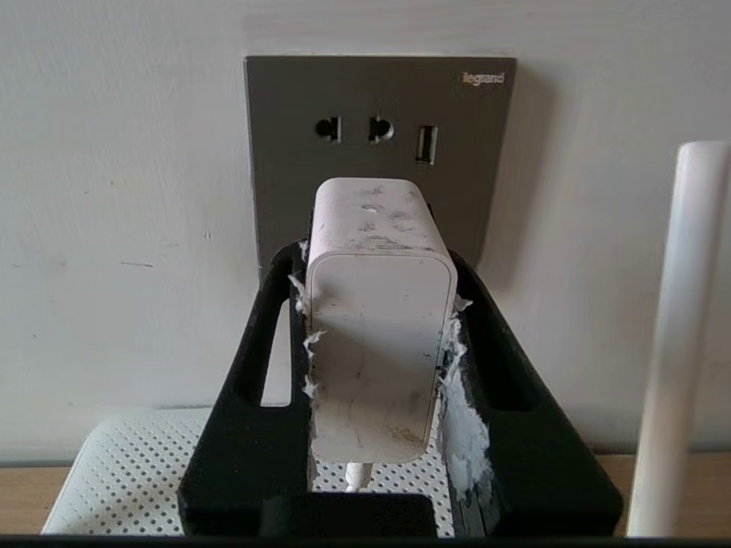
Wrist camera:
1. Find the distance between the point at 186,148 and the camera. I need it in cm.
17.0
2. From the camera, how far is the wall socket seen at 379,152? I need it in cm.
17.1
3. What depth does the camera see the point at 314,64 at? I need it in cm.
15.5
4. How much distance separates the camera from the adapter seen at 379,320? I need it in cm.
10.0
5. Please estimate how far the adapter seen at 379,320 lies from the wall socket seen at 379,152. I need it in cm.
8.8
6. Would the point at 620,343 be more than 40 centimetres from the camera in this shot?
nope
